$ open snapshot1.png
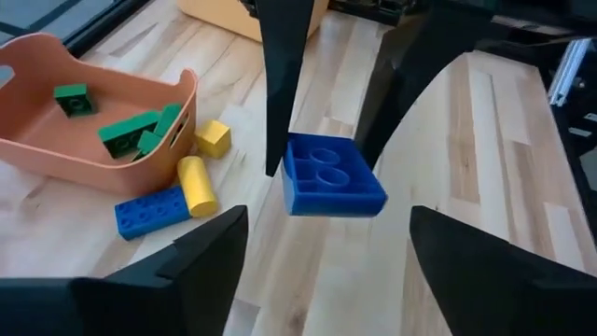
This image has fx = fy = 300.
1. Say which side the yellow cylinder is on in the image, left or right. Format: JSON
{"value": "left"}
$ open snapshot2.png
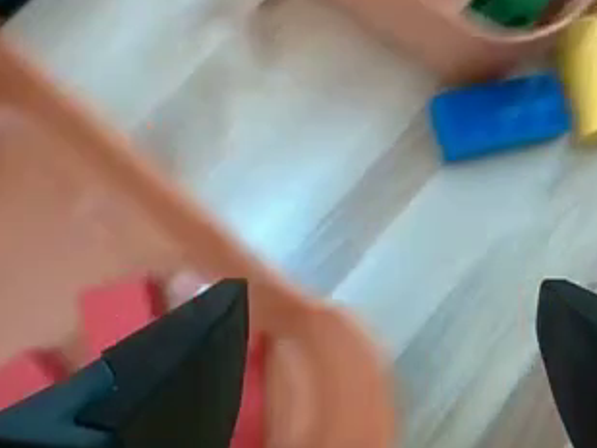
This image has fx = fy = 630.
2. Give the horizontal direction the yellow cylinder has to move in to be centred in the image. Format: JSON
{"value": "left"}
